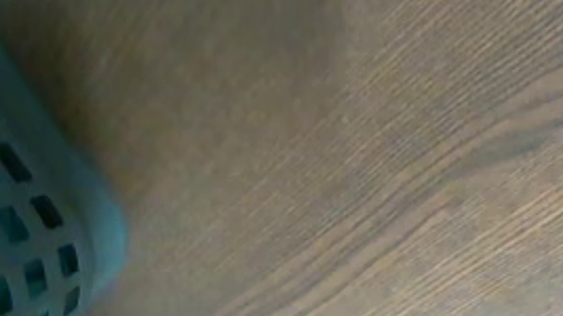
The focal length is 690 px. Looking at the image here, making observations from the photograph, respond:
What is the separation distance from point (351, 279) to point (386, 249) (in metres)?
0.03

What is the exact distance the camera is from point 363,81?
311mm

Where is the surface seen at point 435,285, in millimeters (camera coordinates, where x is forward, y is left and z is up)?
(316, -73, -60)

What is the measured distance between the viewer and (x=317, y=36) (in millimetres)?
318

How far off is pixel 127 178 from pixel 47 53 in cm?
8.8

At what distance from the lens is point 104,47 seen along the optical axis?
0.39 metres

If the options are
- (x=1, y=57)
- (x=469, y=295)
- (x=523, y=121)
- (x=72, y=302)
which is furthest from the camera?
(x=1, y=57)

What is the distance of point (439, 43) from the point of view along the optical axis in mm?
287

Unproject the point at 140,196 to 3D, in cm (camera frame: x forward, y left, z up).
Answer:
(40.6, 8.1, -2.3)

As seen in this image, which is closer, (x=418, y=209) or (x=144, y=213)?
(x=418, y=209)

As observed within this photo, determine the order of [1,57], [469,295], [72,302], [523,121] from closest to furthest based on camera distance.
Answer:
[523,121], [469,295], [72,302], [1,57]

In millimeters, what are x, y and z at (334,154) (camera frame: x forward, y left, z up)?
(329, -26, 1)

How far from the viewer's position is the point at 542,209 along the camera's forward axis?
28.0cm

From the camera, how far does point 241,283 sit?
0.38 metres

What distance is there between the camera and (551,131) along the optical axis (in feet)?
0.89

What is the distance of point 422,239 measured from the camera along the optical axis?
0.31 m

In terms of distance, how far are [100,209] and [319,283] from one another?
140 millimetres

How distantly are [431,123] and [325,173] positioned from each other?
61 mm

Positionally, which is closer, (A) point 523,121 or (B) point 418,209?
(A) point 523,121

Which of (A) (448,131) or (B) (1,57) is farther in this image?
(B) (1,57)

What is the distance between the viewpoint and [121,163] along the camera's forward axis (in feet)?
1.34

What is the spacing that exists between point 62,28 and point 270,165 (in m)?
0.15
